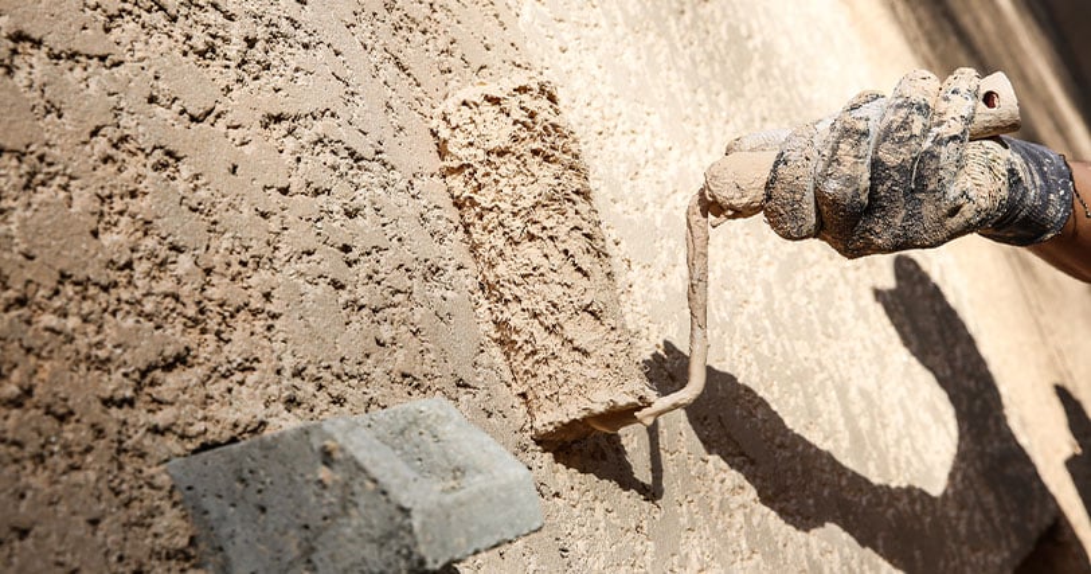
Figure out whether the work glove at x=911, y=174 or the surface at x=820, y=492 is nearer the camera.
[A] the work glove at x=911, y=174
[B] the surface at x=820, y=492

A

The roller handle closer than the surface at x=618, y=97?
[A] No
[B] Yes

B

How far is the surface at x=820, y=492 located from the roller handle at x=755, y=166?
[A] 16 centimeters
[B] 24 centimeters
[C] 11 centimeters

B

